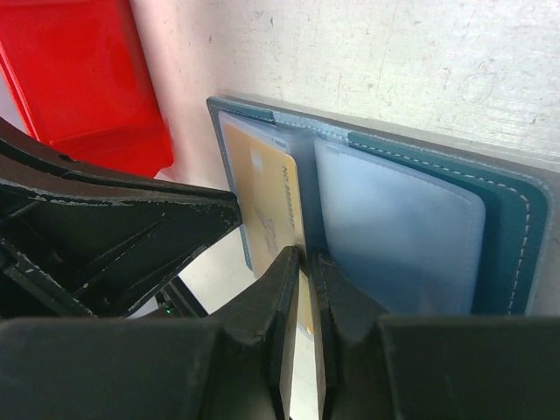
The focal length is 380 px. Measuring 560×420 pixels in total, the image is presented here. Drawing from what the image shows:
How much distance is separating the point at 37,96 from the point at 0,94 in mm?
403

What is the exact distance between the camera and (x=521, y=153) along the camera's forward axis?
7.8cm

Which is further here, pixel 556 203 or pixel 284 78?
pixel 284 78

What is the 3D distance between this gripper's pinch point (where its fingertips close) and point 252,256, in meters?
0.057

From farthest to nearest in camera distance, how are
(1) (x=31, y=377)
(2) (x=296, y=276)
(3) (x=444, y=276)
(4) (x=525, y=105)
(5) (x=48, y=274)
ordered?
(5) (x=48, y=274), (2) (x=296, y=276), (3) (x=444, y=276), (4) (x=525, y=105), (1) (x=31, y=377)

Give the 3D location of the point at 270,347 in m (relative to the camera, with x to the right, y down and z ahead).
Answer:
(-0.002, 0.025, 0.069)

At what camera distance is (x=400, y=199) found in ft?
0.347

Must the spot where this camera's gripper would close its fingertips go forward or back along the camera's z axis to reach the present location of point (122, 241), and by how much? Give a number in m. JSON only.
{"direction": "forward", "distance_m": 0.025}

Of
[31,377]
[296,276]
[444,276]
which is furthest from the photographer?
[296,276]

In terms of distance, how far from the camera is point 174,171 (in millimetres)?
314

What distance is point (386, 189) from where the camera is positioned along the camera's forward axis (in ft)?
0.359

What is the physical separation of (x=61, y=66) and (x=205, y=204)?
0.465 ft

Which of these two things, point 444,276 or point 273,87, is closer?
point 444,276

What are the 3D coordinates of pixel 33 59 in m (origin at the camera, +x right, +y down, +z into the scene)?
(-0.143, -0.087, 0.231)

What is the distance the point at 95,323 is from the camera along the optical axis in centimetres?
3.5

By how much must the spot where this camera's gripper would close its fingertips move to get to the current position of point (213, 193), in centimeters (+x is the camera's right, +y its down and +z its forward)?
(-4.2, -2.6, 4.0)

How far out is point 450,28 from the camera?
0.082 meters

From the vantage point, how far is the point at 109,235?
170 mm

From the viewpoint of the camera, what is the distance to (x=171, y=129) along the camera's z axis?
0.280 metres

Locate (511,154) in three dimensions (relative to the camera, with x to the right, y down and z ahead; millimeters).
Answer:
(51, -12, 80)

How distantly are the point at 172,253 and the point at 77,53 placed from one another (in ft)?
0.497

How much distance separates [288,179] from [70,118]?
0.179 meters

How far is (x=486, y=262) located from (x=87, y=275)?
0.157 meters

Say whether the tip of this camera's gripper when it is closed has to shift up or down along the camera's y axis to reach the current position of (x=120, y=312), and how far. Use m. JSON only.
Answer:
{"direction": "down", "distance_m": 0.028}

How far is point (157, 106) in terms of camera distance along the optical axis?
11.19 inches

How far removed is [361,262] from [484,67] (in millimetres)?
73

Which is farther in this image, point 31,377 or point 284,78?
point 284,78
